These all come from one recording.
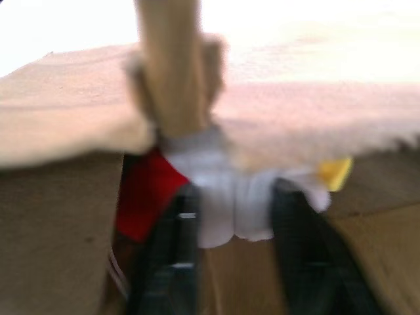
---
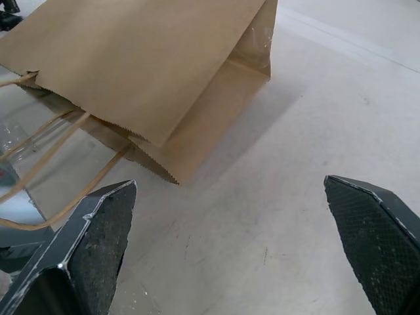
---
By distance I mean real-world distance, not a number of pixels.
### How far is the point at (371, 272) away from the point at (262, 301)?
0.076 meters

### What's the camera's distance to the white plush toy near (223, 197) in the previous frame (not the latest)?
0.098 meters

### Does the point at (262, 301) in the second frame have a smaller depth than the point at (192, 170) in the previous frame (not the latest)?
nope

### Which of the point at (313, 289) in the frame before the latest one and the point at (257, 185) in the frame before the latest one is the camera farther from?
the point at (257, 185) in the frame before the latest one

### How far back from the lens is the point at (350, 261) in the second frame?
0.084 meters

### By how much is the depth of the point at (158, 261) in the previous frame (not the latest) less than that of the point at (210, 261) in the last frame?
0.083 meters

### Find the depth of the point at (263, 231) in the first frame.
0.111 meters

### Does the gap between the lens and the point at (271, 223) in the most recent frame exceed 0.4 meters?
nope

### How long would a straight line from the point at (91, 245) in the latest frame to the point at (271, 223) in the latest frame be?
0.120 meters

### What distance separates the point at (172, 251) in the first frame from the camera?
0.068 meters

